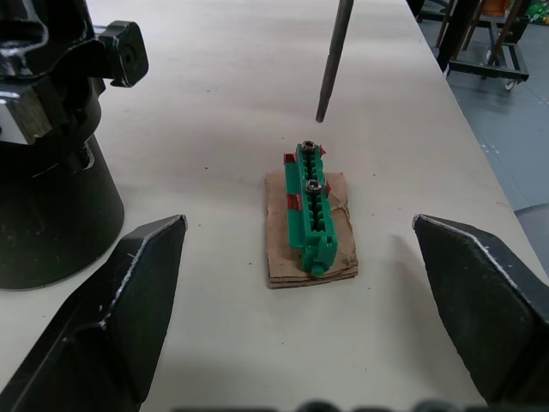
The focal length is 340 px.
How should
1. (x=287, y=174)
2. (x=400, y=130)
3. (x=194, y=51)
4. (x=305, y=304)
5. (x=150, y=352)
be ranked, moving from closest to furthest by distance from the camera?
(x=150, y=352), (x=305, y=304), (x=287, y=174), (x=400, y=130), (x=194, y=51)

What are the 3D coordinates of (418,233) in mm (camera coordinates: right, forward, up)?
(43, 103, -9)

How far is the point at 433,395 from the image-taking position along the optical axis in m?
0.078

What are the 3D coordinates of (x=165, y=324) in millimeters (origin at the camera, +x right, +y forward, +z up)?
(-27, 85, -31)

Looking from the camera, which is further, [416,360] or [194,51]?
[194,51]

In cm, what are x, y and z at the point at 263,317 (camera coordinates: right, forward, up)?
(-0.3, 9.1, -3.1)

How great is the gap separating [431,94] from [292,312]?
0.504ft

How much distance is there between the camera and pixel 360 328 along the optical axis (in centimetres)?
8.9

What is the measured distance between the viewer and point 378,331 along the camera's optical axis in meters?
0.088

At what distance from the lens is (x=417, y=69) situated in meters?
0.212

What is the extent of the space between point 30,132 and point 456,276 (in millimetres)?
93

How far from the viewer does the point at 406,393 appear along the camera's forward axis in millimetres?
78

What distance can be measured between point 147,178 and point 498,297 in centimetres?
11.6

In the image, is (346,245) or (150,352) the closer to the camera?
(150,352)

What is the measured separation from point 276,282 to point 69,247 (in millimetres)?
59

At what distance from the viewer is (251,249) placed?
107mm

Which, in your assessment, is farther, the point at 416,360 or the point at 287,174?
the point at 287,174

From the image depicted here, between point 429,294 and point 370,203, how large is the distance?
1.48 inches

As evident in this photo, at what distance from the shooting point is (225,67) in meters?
0.206

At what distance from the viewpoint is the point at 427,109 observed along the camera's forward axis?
0.175 meters

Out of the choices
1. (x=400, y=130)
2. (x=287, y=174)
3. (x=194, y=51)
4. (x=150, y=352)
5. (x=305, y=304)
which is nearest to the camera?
(x=150, y=352)

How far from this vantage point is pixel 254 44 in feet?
0.764
